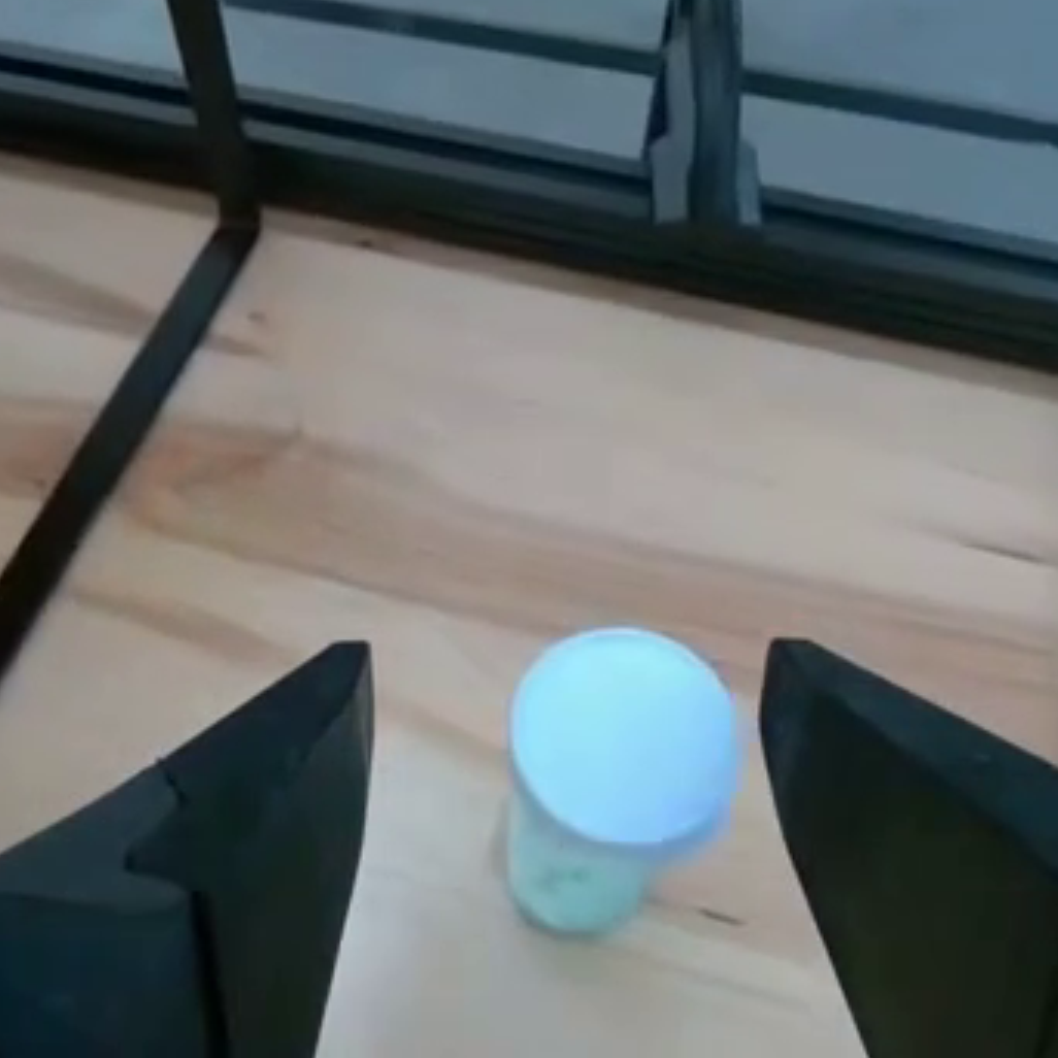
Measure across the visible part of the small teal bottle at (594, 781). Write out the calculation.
Physical size: about 2.5 cm
Endpoints: (513, 780), (736, 785)
Apparent size = sqrt((736 - 513)^2 + (785 - 780)^2) = 223 px
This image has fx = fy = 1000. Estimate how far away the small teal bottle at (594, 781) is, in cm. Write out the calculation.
Distance = focal length * physical size / apparent size = 1000 * 2.5 / 223 = 11.2 cm
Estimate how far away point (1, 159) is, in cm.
26.2
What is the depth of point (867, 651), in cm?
18.6
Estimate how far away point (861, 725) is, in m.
0.08
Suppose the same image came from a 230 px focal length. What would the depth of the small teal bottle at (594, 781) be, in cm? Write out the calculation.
Distance = focal length * physical size / apparent size = 230 * 2.5 / 223 = 2.6 cm
